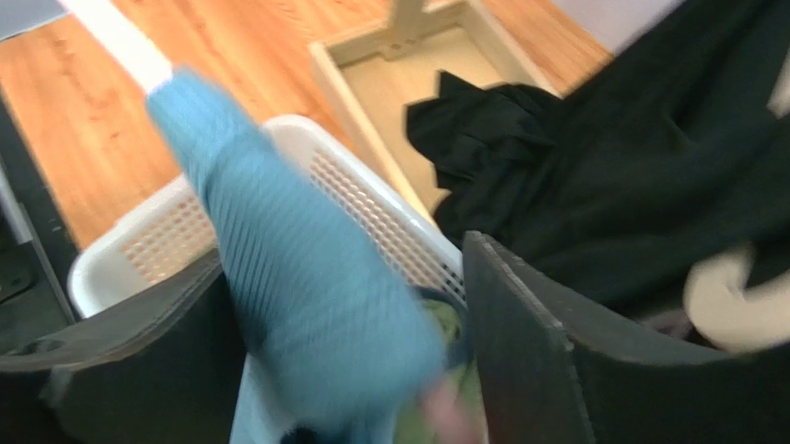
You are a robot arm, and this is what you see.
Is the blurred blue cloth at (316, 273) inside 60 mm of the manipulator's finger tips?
yes
